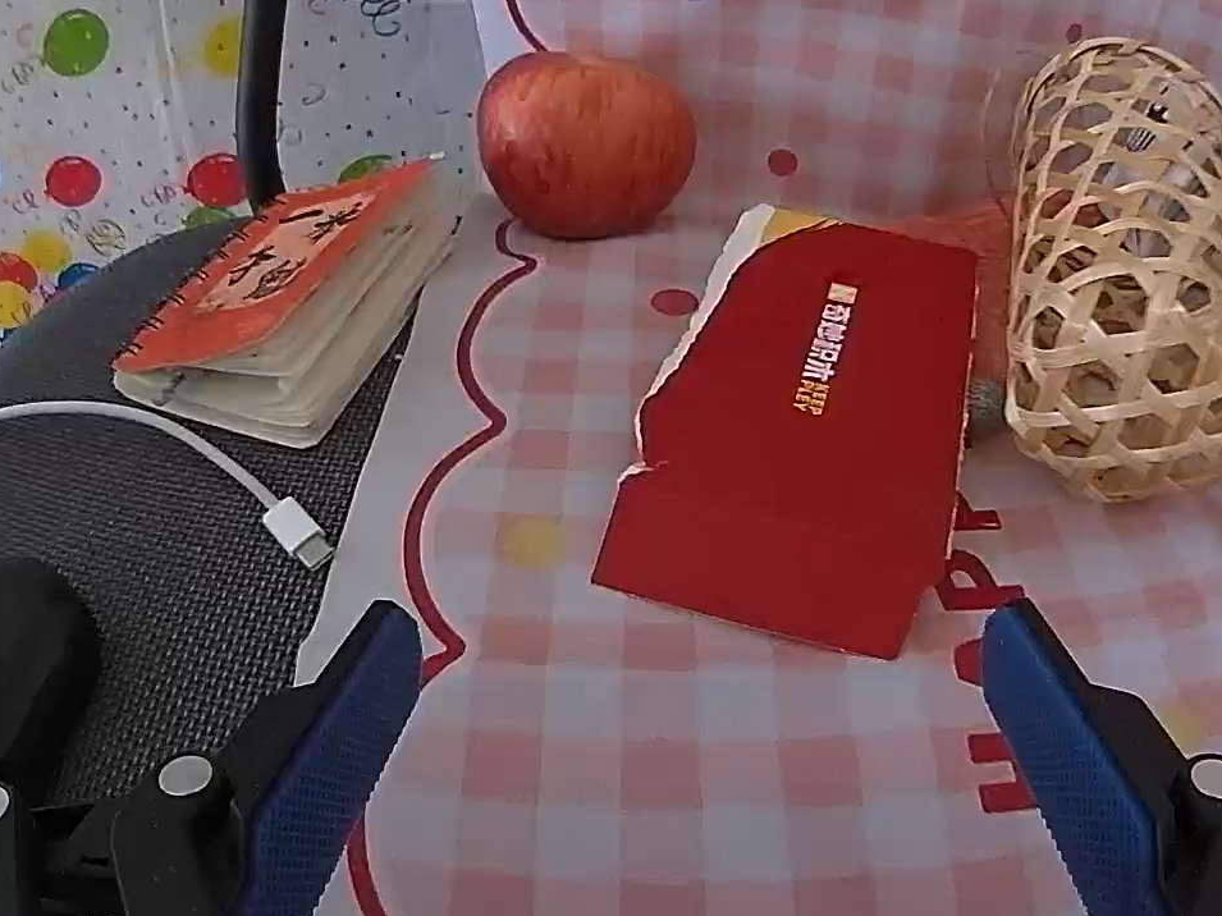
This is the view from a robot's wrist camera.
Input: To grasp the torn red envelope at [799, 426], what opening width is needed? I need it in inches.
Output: The span of the torn red envelope at [799, 426] from edge to edge is 3.1 inches.
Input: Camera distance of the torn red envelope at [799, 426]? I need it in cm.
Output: In this image, the depth of the torn red envelope at [799, 426] is roughly 19.1 centimeters.
